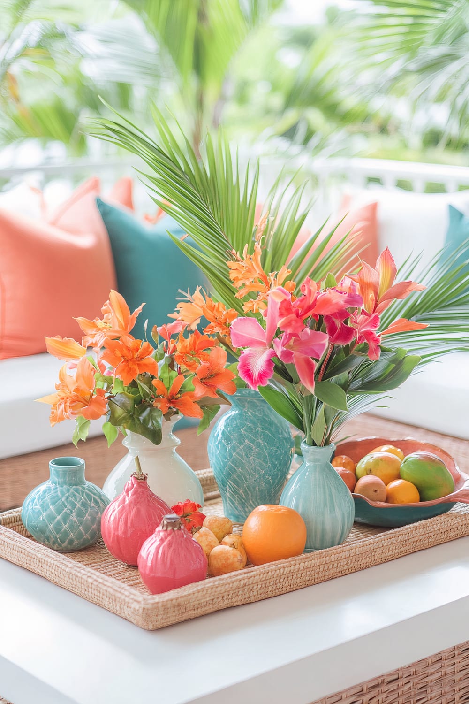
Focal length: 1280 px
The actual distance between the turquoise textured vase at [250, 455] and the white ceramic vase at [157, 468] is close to 14 cm.
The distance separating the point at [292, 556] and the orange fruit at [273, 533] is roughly 4 cm.
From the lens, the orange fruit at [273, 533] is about 175 cm away.
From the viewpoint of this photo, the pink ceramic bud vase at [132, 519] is 176 cm away.
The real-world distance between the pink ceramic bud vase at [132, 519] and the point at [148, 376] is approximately 21 cm.
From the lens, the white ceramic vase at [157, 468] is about 189 cm away.
